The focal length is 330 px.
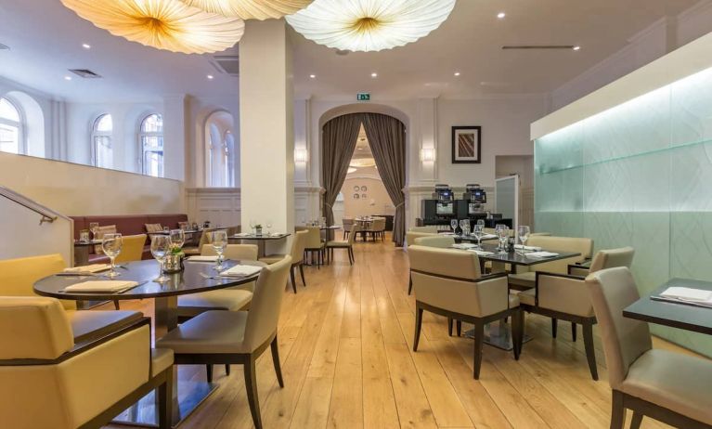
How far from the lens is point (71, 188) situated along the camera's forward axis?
5.76m

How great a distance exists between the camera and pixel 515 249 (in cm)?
293

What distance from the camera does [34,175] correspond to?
17.2 ft

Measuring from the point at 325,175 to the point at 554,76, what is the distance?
5.86 m

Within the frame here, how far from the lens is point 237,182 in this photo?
915cm

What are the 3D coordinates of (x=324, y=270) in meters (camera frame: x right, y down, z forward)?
(-0.58, 1.03, 6.04)

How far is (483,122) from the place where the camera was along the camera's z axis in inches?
327

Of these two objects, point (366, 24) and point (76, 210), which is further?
point (76, 210)

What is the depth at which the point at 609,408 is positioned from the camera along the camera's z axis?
6.16 ft

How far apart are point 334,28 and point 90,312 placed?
10.5ft

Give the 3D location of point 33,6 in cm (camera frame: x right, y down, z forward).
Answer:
(-453, -293, 464)

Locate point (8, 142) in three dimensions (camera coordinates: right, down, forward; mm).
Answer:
(-8132, -1685, 7730)

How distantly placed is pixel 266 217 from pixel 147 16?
2808mm

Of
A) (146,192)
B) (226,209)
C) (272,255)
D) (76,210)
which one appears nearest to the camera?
(272,255)

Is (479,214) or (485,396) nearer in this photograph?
(485,396)

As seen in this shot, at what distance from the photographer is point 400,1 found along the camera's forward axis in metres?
2.89

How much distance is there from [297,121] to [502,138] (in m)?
5.16

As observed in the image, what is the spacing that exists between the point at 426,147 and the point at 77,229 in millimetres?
7234

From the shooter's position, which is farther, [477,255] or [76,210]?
[76,210]

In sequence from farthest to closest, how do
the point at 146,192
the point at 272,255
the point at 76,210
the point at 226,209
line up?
the point at 226,209 > the point at 146,192 > the point at 76,210 > the point at 272,255

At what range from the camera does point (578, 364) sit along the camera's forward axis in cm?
242

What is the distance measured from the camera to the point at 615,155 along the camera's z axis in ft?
12.3

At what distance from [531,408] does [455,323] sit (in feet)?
4.51
